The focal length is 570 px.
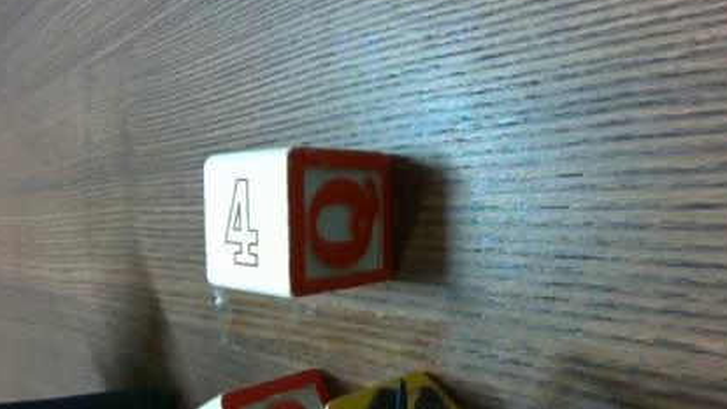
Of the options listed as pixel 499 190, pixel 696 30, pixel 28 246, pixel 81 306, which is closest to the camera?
pixel 696 30

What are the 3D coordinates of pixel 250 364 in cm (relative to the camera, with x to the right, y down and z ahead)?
(-3.3, 4.8, 17.4)

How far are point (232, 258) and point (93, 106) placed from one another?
0.161 metres

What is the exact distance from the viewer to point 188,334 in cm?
19.9

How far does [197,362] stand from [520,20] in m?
0.152

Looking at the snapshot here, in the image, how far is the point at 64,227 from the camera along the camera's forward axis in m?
0.277

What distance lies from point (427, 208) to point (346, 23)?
0.051 meters

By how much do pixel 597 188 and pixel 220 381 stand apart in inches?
5.40

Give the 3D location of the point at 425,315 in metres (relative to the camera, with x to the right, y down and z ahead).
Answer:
(0.014, 0.024, 0.125)

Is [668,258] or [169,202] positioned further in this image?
[169,202]

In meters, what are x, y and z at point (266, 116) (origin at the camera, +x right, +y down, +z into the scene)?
(-0.027, -0.025, 0.165)

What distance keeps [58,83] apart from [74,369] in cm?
13.4

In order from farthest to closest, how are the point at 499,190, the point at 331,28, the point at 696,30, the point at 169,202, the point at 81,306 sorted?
1. the point at 81,306
2. the point at 169,202
3. the point at 331,28
4. the point at 499,190
5. the point at 696,30

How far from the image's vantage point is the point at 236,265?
0.123 metres

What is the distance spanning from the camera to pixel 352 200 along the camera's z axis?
0.401ft

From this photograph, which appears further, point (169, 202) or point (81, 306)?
point (81, 306)

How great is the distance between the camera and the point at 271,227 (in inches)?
4.49

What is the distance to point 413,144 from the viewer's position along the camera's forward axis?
127 millimetres

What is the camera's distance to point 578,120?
0.326 feet

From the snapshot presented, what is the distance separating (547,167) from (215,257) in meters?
0.074

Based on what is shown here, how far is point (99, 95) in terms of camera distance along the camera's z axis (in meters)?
0.244

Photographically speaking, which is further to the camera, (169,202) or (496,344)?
(169,202)

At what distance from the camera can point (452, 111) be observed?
0.390 feet
